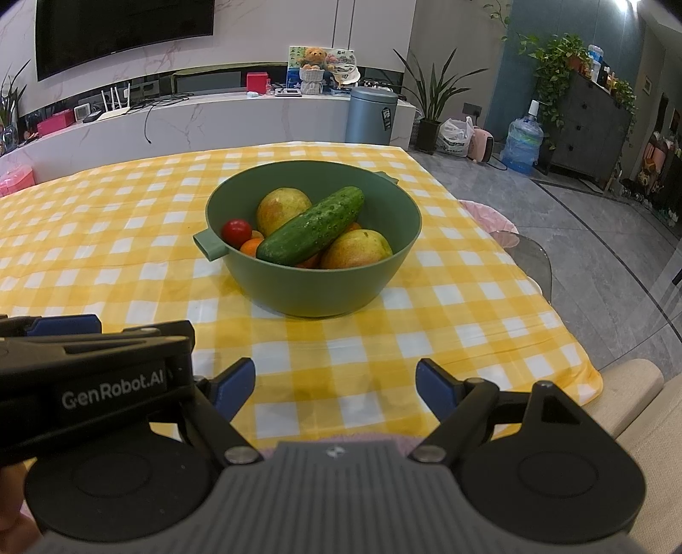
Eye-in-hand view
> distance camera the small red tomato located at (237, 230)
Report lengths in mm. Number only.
279
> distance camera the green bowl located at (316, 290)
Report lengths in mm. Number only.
228
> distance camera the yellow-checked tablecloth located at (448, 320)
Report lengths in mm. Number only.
283
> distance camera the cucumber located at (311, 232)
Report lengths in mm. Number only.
248
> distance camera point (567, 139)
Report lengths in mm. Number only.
1851
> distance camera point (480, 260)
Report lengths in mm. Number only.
358
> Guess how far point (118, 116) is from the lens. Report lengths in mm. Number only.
1215
